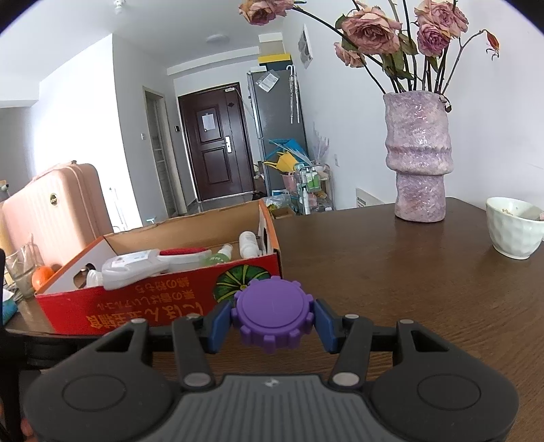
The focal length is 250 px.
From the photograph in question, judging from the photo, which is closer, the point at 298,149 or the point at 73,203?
the point at 73,203

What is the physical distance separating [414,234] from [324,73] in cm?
163.1

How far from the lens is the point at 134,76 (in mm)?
2380

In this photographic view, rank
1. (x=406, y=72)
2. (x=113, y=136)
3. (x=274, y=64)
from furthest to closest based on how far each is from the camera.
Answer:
(x=274, y=64) → (x=113, y=136) → (x=406, y=72)

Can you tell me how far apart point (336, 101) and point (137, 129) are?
246.4cm

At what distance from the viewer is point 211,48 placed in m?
3.083

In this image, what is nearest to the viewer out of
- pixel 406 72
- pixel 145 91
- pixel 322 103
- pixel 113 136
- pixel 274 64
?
pixel 406 72

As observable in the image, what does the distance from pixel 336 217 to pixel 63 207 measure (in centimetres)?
58.3

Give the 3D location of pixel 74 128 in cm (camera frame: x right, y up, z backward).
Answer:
(-236.3, 140.0, -208.0)

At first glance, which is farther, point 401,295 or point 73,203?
point 73,203

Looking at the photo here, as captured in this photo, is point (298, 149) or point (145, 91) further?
point (145, 91)

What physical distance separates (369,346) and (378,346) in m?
0.020

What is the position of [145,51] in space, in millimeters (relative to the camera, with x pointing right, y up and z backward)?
(-1854, 2816, -2511)

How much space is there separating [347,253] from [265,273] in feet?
0.564

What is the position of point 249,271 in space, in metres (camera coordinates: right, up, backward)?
(-0.022, -0.024, -0.234)

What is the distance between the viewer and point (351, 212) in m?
0.533

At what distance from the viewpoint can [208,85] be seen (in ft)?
12.699

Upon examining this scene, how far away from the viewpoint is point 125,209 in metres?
2.550

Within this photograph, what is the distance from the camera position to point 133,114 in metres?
2.470

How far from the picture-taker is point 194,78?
3775 millimetres

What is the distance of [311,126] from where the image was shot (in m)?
2.323

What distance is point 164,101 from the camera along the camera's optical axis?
11.174ft

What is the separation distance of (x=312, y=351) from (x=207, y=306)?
4.41 inches
